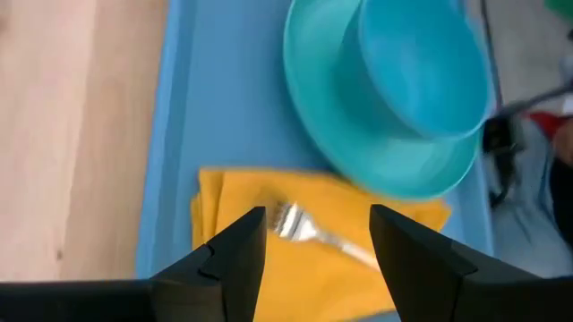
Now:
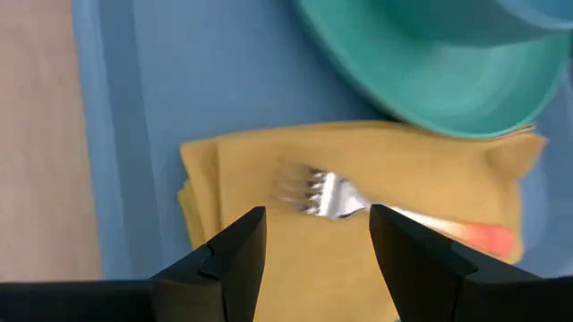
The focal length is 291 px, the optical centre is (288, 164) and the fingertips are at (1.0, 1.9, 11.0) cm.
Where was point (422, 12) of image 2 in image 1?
[367, 113]
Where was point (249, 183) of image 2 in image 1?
[239, 204]
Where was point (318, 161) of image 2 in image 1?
[287, 197]
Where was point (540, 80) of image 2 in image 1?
[457, 168]
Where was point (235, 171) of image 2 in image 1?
[231, 193]
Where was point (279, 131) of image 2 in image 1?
[265, 170]
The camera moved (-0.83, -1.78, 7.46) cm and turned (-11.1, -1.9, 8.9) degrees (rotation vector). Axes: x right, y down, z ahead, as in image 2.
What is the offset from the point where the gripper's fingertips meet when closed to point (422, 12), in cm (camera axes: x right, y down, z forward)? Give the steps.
In image 1: (367, 113)
Lens distortion: small
Without the rotation = (367, 113) rotated by (11.1, 1.9, -8.9) degrees = (368, 38)
Parallax in x = 368 - 422 = -54 px
Pixels from centre = 368 - 288 = 80 px
Depth = (focal length * move right - pixels from centre * move ahead) / parallax = (291 * (-0.83) - 80 * 7.46) / (-54) = (-241.53 - 596.8) / (-54) = -838.33 / (-54) = 15.5 cm
Right of the camera = (x - centre x) * depth / focal length = (422 - 288) * 15.5 / 291 = 7.1 cm
Down from the camera = (y - centre y) * depth / focal length = (12 - 164) * 15.5 / 291 = -8.1 cm
Offset = (right, down, depth) - fingertips = (7.1, -8.1, 15.5) - (1.0, 1.9, 11.0) = (6.1, -10.0, 4.5) cm
Between the fingers? no
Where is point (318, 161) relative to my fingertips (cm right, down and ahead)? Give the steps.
In image 1: (287, 197)
Lens distortion: small
Without the rotation = (287, 197) rotated by (11.1, 1.9, -8.9) degrees = (297, 140)
Parallax in x = 297 - 318 = -21 px
Pixels from centre = 297 - 288 = 9 px
Depth = (focal length * move right - pixels from centre * move ahead) / parallax = (291 * (-0.83) - 9 * 7.46) / (-21) = (-241.53 - 67.14) / (-21) = -308.67 / (-21) = 14.7 cm
Right of the camera = (x - centre x) * depth / focal length = (318 - 288) * 14.7 / 291 = 1.5 cm
Down from the camera = (y - centre y) * depth / focal length = (161 - 164) * 14.7 / 291 = -0.2 cm
Offset = (right, down, depth) - fingertips = (1.5, -0.2, 14.7) - (1.0, 1.9, 11.0) = (0.5, -2.1, 3.7) cm
Between the fingers? no
